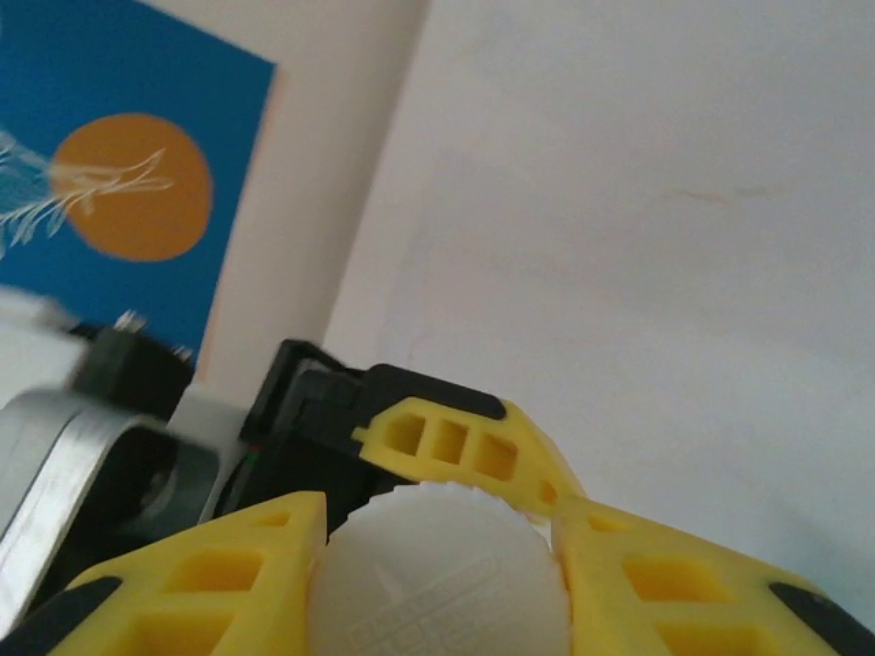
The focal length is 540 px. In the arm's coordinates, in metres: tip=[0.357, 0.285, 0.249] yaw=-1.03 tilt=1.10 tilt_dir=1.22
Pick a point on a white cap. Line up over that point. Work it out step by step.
White cap: at (435, 570)
Going straight down, the gripper lands at: (857, 503)
Error right in the picture ≈ 0.014 m (measured in the arm's xy plane; from this camera angle, the point appears left of the landing spot)
Error up in the picture ≈ -0.006 m
Picture right, in the arm's axes = (cos(yaw), sin(yaw)) = (cos(-1.03), sin(-1.03)) = (0.515, -0.857)
Picture up, in the arm's axes = (-sin(yaw), cos(yaw)) = (0.857, 0.515)
Move = error right × picture right + error up × picture up = 0.014 × (0.515, -0.857) + (-0.006) × (0.857, 0.515) = (0.002, -0.015) m
Target = tip + move = (0.357, 0.285) + (0.002, -0.015) = (0.359, 0.270) m
Distance to move = √(0.002² + (-0.015)²) = 0.015 m
Lined up to begin with (within 0.02 m)? 0.015 < 0.02, so yes
